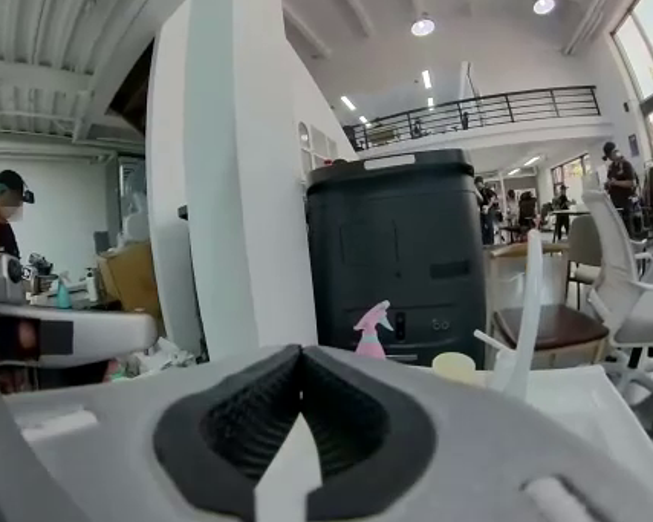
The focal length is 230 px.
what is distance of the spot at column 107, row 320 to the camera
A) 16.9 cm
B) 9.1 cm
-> B
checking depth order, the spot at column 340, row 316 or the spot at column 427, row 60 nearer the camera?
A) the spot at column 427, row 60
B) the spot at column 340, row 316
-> B
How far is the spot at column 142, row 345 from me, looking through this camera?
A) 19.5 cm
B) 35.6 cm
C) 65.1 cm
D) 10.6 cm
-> D
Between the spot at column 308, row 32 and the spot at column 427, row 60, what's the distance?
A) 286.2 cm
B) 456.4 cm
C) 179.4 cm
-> A
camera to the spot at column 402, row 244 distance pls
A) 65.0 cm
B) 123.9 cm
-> A
